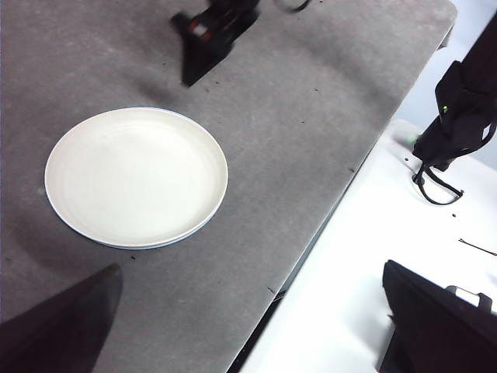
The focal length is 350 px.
Operator question: is the white plate seen at <135, 177> on the right of the gripper?
a) No b) Yes

a) No

How far ahead of your fingertips is the white surface carrying black equipment seen at <454, 117>, counting only the way the gripper faces?
a) 144 centimetres b) 17 centimetres c) 35 centimetres d) 71 centimetres

c) 35 centimetres

In the left-right direction, how far is the white surface carrying black equipment seen at <454, 117> from the fingers?
a) right by 25 centimetres b) left by 25 centimetres

a) right by 25 centimetres

What is the distance between the camera and the white plate seen at <135, 177>?
a) 44 centimetres b) 135 centimetres c) 77 centimetres d) 25 centimetres

a) 44 centimetres

